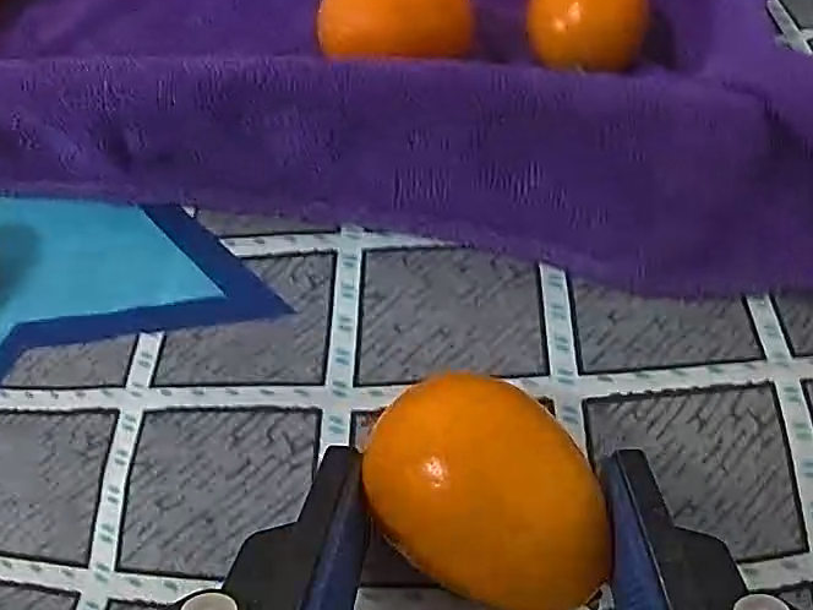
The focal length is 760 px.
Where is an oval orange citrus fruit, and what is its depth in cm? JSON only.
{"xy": [485, 505], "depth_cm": 9.7}
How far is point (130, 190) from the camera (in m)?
0.167
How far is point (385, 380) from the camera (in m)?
0.140
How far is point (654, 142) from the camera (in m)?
0.137
